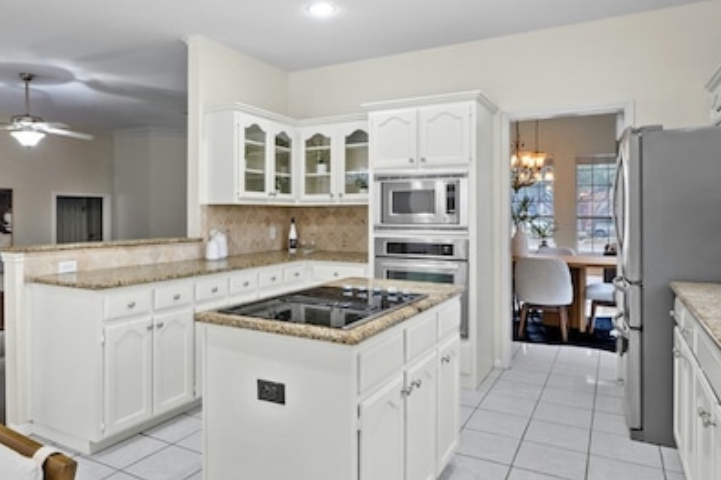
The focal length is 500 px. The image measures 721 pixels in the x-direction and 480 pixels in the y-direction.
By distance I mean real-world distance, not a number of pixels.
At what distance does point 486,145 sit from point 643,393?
2003 mm

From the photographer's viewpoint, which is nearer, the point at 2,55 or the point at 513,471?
the point at 513,471

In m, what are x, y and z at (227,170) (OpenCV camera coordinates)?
(-1.07, -0.56, 3.94)

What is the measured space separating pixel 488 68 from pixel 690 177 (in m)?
1.93

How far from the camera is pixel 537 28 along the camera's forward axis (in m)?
3.96

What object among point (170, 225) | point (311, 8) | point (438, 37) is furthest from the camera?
point (170, 225)

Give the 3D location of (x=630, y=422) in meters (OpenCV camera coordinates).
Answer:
(1.54, 1.04, 3.00)

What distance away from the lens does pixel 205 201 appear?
4.03 m

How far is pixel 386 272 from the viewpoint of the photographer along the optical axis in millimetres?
3963

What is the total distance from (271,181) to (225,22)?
4.36ft

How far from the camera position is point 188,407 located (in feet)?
10.8

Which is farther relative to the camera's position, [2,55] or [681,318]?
[2,55]

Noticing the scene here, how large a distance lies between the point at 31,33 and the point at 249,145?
1821mm

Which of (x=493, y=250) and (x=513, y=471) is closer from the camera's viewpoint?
(x=513, y=471)

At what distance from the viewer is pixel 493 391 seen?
3747 mm

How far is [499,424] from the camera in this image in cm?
318

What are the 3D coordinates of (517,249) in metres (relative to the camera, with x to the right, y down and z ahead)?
(1.94, 0.11, 6.40)

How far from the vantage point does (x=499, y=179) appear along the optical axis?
4.23 m

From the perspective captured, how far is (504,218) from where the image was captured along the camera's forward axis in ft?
13.7

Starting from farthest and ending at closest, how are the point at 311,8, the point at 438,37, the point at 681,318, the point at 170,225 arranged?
the point at 170,225 > the point at 438,37 > the point at 311,8 > the point at 681,318

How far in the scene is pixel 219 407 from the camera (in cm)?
178

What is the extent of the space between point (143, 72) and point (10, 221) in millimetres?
3268

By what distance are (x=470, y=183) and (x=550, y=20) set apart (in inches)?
54.4
